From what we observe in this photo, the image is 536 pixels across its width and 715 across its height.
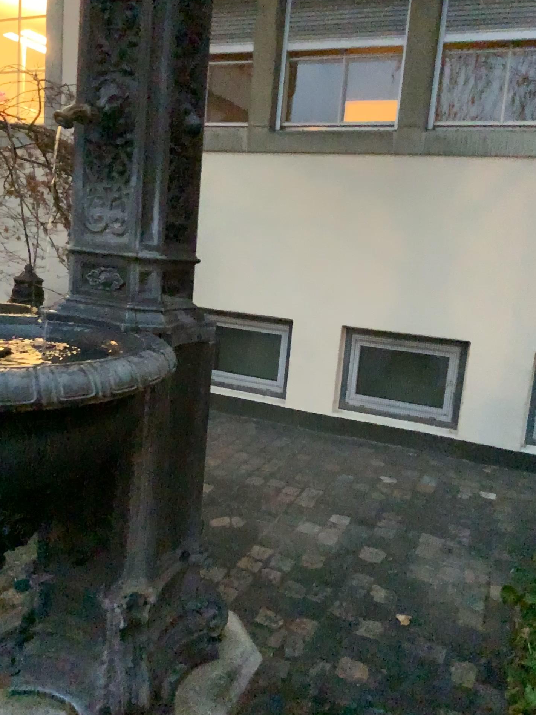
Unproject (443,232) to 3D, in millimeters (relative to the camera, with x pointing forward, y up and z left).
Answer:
(3433, 718, -1008)

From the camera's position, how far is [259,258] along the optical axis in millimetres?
3872

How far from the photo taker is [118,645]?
4.65 feet

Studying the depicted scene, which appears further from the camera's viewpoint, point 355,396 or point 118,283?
point 355,396

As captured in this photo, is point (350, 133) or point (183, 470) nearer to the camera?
point (183, 470)

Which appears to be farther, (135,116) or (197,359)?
(197,359)

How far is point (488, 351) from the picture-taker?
3.42 m

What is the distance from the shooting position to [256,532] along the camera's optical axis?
252 cm

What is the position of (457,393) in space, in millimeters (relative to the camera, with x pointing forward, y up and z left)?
(3589, -216, -1135)

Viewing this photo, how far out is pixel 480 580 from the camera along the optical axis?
2277mm

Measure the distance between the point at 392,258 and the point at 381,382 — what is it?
0.79m

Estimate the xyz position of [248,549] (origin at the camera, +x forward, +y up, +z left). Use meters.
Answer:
(2.39, -0.76, 0.08)

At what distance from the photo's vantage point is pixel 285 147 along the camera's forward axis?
12.1 feet

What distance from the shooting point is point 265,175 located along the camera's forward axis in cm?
379

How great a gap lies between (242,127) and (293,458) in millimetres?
2132

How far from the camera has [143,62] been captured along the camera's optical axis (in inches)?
50.4

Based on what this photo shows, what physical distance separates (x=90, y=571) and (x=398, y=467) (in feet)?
7.14

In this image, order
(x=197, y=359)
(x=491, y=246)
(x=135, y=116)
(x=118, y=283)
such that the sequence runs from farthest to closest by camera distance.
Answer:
(x=491, y=246) → (x=197, y=359) → (x=118, y=283) → (x=135, y=116)

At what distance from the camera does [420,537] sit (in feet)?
8.41

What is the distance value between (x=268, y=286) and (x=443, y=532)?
1.91 meters

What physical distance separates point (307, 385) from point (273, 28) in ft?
7.30

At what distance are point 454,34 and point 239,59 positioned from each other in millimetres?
1368

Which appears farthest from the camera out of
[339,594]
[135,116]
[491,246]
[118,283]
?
[491,246]
